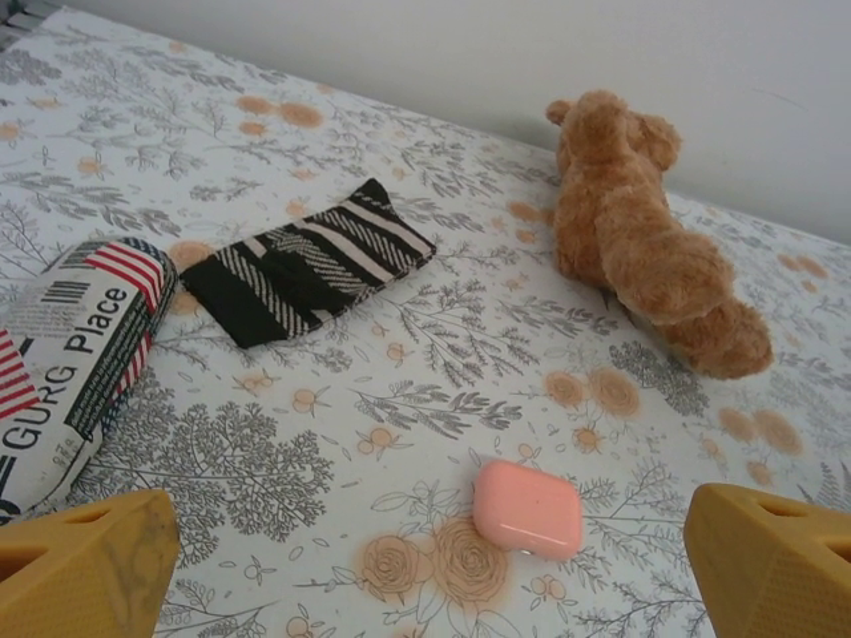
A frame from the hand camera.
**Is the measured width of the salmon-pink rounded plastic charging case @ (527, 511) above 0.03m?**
Yes

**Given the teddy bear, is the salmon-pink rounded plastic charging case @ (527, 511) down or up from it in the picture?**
Down

